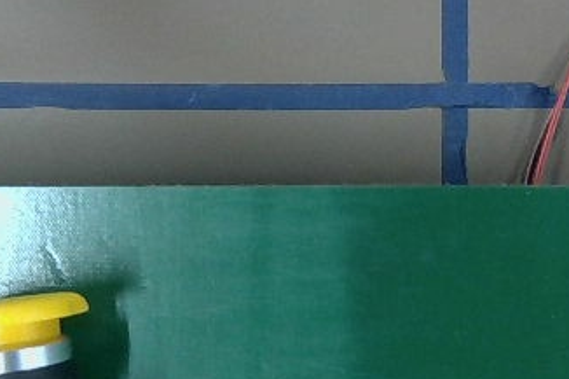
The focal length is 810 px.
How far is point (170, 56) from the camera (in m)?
0.31
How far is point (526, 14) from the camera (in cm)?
30.9
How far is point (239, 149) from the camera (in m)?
0.31
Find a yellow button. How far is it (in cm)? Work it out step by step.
Position in the image: (25, 320)
Edge pixels: (8, 299), (14, 346)
Size in the image = sqrt((14 - 8)^2 + (346 - 299)^2) = 47 px
Real size: about 1.3 cm
Depth = focal length * real size / size in the image = 810 * 1.3 / 47 = 22.4 cm
